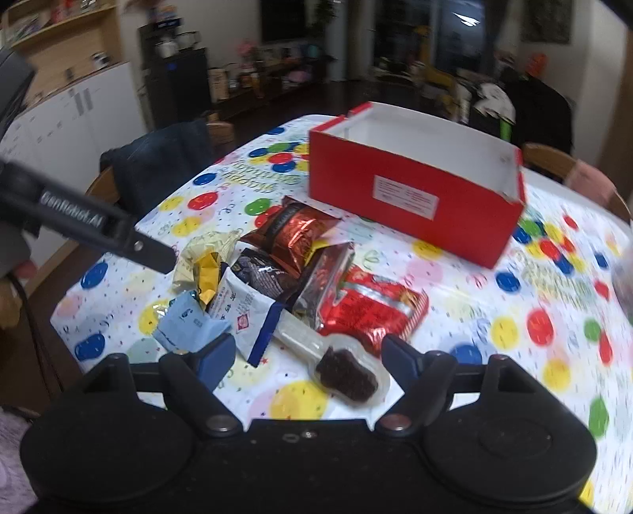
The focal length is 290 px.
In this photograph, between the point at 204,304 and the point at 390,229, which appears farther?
the point at 390,229

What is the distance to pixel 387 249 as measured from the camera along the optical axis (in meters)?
0.351

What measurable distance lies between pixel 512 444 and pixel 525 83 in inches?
88.83

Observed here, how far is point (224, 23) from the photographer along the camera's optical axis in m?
2.159

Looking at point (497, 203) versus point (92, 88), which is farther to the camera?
point (92, 88)

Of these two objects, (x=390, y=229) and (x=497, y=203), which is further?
(x=390, y=229)

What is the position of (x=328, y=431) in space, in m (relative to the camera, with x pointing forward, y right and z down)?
(0.055, 0.004, 0.034)

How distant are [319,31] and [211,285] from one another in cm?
477.0

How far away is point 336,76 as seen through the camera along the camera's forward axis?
400.4cm

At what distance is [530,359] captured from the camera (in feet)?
0.781

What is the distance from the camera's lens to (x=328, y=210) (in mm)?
408

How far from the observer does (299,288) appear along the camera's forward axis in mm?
284

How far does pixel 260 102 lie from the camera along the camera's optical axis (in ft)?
9.132

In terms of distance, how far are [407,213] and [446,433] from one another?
33.0 centimetres

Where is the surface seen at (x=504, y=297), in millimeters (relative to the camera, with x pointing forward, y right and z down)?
(295, 230, 34)

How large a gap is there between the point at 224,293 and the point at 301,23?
4533 millimetres

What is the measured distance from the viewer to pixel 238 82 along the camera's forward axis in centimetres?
258.4
